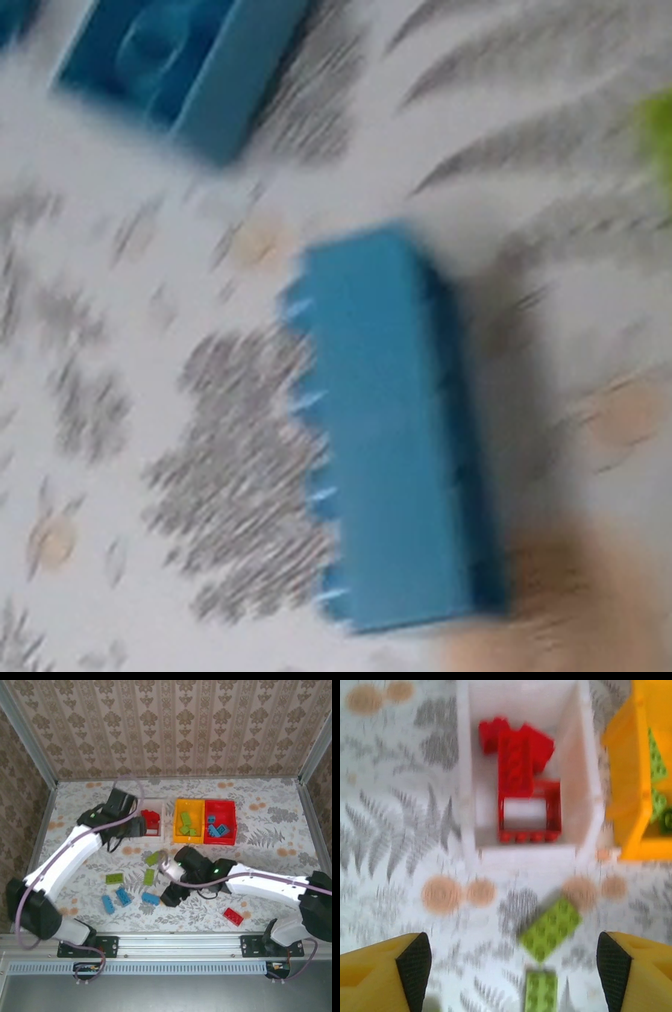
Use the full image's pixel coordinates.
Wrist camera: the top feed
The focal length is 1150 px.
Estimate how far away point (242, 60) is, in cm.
21.5
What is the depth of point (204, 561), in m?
0.218
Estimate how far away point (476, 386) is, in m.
0.206
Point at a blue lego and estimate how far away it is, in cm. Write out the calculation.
Position in the image: (395, 467)
Edge pixels: (359, 233), (419, 625)
Size in the image = √((419 − 359)² + (625 − 233)²) = 397 px
Real size ≈ 6.3 cm
Distance from the camera = focal length × real size / size in the image = 1150 × 6.3 / 397 = 18.2 cm
